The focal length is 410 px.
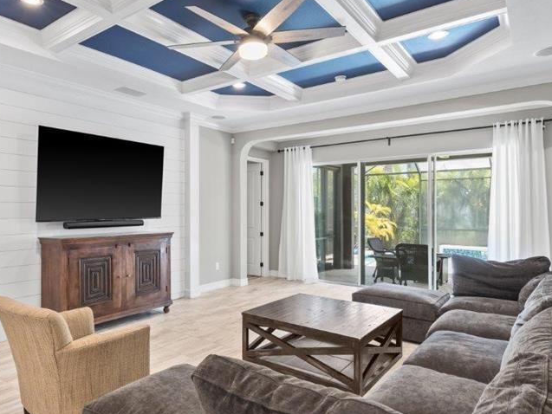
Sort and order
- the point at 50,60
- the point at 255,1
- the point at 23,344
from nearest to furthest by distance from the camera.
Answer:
the point at 23,344 < the point at 255,1 < the point at 50,60

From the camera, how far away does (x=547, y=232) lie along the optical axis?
534 cm

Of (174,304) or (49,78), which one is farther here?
(174,304)

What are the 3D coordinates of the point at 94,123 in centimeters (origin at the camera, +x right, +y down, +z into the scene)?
(-225, -103, 483)

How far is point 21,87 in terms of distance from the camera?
4026 mm

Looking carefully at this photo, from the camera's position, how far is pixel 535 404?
1127 millimetres

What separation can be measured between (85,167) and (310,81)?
2.91 meters

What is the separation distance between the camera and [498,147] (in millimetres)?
5683

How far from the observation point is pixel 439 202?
6321mm

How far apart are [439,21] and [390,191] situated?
11.9 feet

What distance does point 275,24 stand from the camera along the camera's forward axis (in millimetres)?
2898

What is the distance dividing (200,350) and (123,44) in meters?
2.99

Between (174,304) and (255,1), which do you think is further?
(174,304)

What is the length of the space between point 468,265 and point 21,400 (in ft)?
13.3

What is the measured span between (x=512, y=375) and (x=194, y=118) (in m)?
5.41

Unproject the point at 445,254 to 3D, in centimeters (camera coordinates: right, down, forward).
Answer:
(238, 67, 627)

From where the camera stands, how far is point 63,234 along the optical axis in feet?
14.4

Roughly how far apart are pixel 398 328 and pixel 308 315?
83cm

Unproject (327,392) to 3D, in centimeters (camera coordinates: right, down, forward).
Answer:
(13, 50, 114)

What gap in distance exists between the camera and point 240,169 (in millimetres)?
7021

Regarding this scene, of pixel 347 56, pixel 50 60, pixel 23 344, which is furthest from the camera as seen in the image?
pixel 347 56

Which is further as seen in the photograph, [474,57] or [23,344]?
[474,57]

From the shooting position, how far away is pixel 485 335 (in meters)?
3.11
